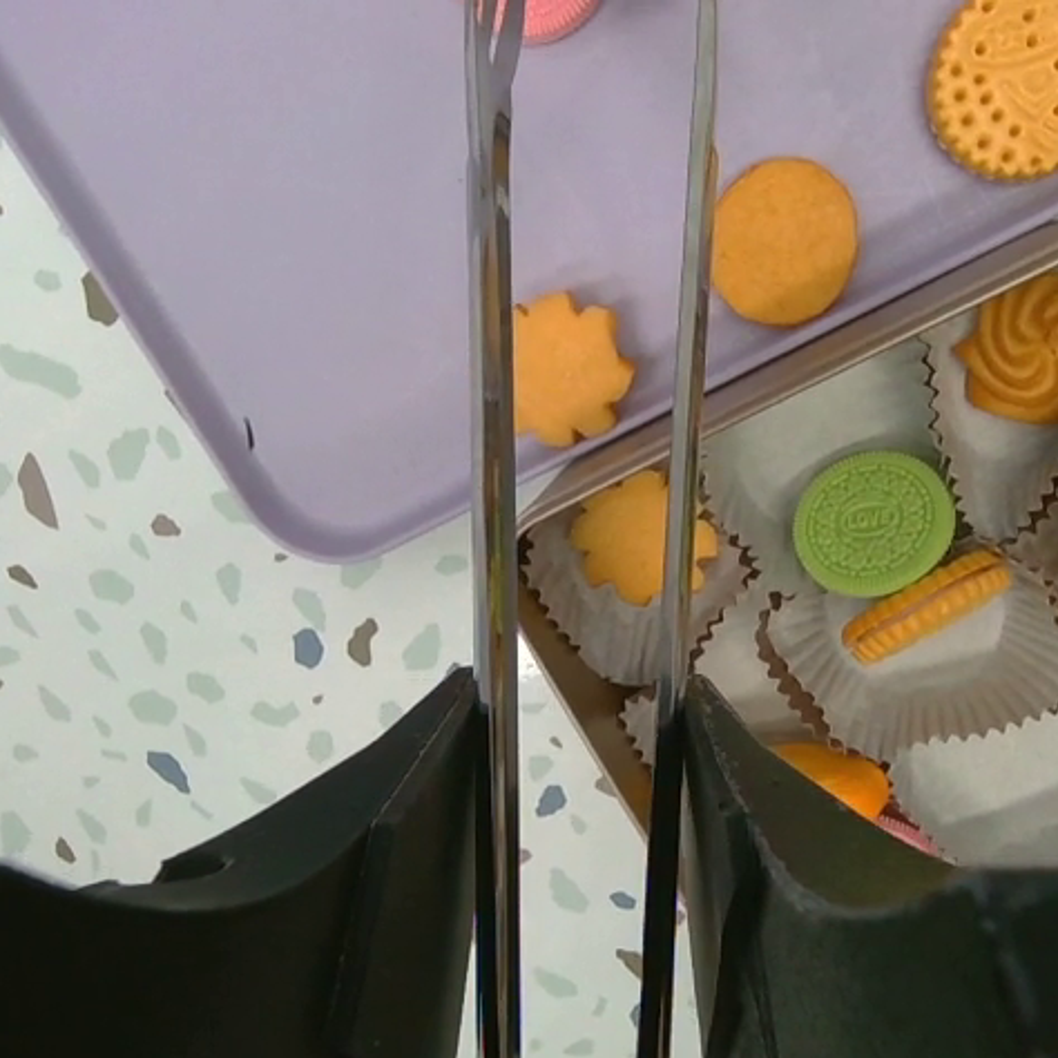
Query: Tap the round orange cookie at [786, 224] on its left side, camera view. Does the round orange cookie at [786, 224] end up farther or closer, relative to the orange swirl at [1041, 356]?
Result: Closer.
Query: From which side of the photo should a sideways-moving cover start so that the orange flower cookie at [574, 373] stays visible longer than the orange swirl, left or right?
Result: Right.
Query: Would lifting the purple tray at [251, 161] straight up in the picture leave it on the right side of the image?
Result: No.
